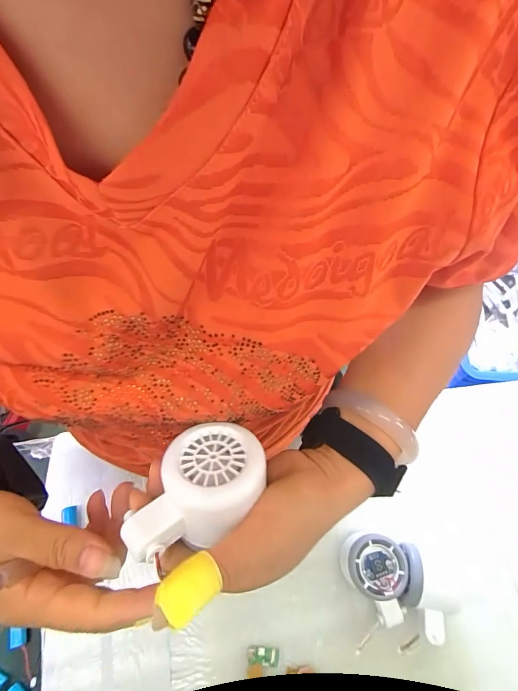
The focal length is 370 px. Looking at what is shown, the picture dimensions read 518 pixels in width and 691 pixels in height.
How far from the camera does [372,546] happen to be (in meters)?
0.379

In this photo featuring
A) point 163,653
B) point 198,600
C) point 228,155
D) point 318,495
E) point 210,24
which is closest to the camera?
point 210,24

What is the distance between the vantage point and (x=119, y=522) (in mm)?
245

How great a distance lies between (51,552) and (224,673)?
0.278 m

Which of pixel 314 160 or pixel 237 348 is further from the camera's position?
pixel 237 348

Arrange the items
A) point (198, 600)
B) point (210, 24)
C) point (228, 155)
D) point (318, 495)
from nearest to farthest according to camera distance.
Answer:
point (210, 24) → point (228, 155) → point (198, 600) → point (318, 495)

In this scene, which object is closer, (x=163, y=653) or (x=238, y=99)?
(x=238, y=99)

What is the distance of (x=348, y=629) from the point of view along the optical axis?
0.384 metres

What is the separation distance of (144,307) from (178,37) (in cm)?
10.1

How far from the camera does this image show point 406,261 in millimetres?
175

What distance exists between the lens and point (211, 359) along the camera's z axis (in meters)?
0.196

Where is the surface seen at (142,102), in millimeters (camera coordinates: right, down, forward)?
(-40, -84, 128)

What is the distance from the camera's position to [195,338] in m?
0.193

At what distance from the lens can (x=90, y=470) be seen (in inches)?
17.58

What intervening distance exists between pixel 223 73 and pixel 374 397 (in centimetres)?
20.4

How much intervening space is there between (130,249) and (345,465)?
0.172m

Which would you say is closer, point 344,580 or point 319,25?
point 319,25

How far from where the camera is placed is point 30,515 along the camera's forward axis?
203 mm

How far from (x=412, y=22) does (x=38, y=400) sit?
0.232m

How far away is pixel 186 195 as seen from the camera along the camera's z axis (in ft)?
0.447

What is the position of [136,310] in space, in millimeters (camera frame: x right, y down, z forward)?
(-58, -16, 174)

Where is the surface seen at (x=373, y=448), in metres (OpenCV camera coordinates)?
(0.076, 0.068, 0.244)

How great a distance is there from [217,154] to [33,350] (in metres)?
0.127
